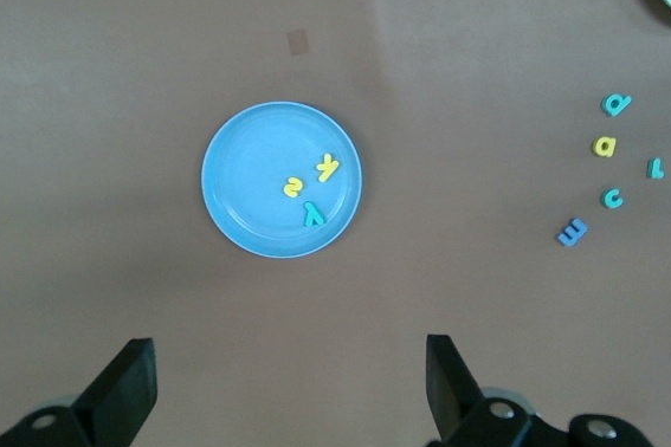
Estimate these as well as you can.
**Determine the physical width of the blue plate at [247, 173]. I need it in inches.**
7.9

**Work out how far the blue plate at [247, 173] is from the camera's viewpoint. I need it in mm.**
586

